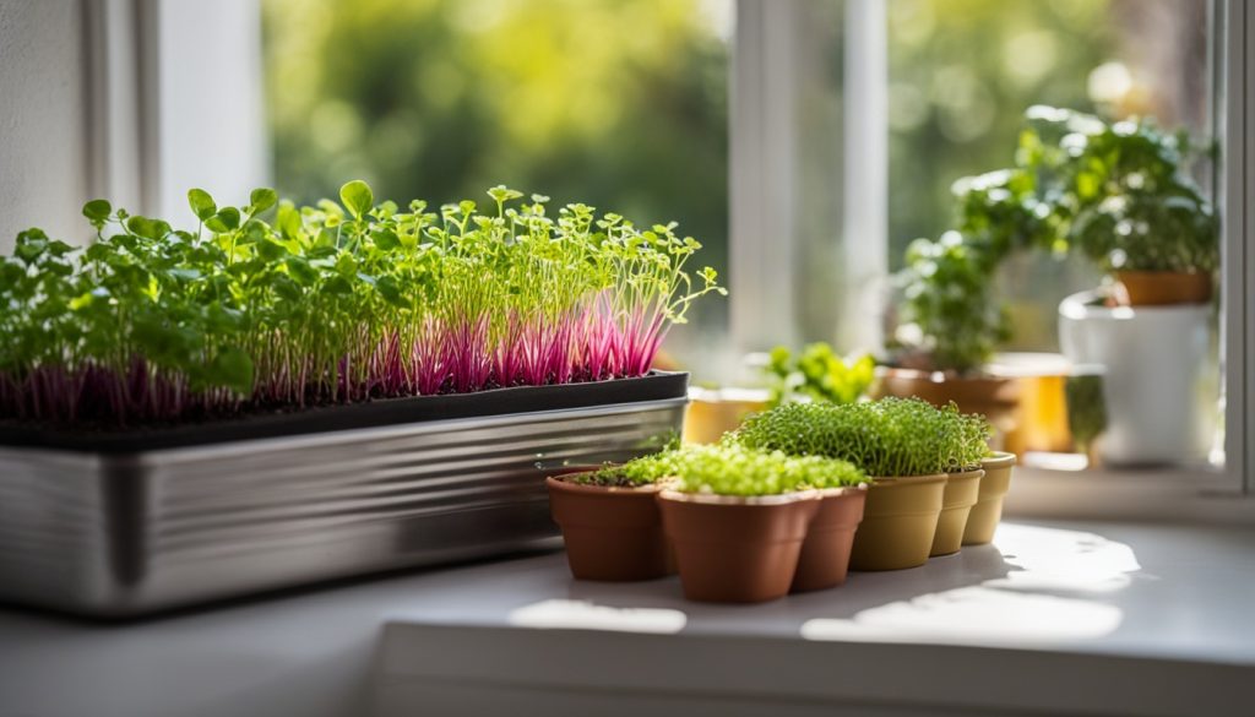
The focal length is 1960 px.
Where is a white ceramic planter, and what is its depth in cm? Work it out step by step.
Location: (1144, 374)
Edges: (1091, 292), (1185, 461)
Apparent size = sqrt((1185 - 1091)^2 + (461 - 292)^2) = 193 px
True size: about 12.0 cm
Distance from the camera = focal length * true size / apparent size = 1960 * 12.0 / 193 = 121.9 cm
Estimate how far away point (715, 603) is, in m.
0.97
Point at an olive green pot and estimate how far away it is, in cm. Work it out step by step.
Location: (989, 499)
Edges: (974, 544), (1004, 454)
Apparent size = sqrt((1004 - 974)^2 + (544 - 454)^2) = 95 px
True size: about 5.3 cm
Distance from the camera = focal length * true size / apparent size = 1960 * 5.3 / 95 = 109.3 cm
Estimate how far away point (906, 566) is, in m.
1.04
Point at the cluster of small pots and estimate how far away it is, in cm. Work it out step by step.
Location: (773, 532)
Edges: (566, 544), (999, 517)
Apparent size = sqrt((999 - 566)^2 + (544 - 517)^2) = 434 px
True size: about 22.1 cm
Distance from the camera = focal length * true size / apparent size = 1960 * 22.1 / 434 = 99.8 cm
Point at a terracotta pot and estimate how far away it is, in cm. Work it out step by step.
Location: (737, 543)
Edges: (673, 544), (804, 538)
Apparent size = sqrt((804 - 673)^2 + (544 - 538)^2) = 131 px
True size: about 6.4 cm
Distance from the camera = focal length * true size / apparent size = 1960 * 6.4 / 131 = 95.8 cm
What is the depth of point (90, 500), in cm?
91.6
